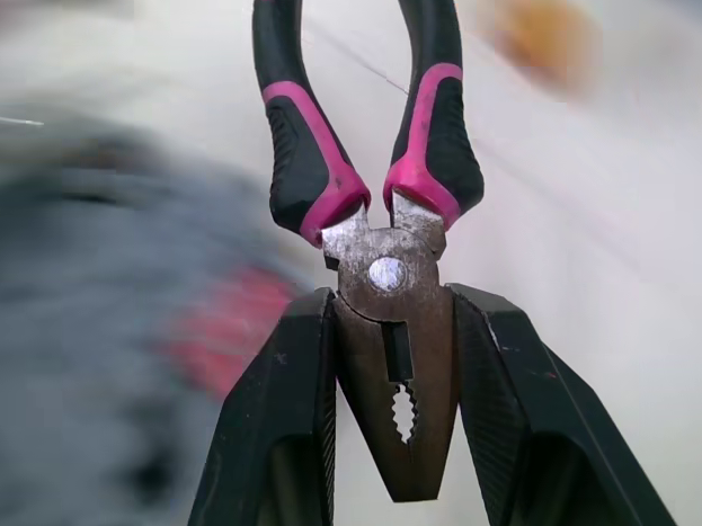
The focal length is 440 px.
A string stretched from the spot at (409, 469) to the spot at (565, 379) would measure 0.038 m.
Of the spot at (426, 389) and the spot at (294, 415), the more distant from the viewpoint is the spot at (426, 389).
Comparing how far the spot at (409, 469) and the spot at (565, 379) are from the camera, the nearer is the spot at (565, 379).
The z-distance from the camera to the spot at (421, 202) is 0.093 m.
From the spot at (294, 415) to the spot at (372, 427) it is 0.030 m.
As the crow flies, the spot at (478, 453) to the spot at (421, 202) is 0.050 m.
The camera sees the spot at (372, 427) at a depth of 0.085 m.
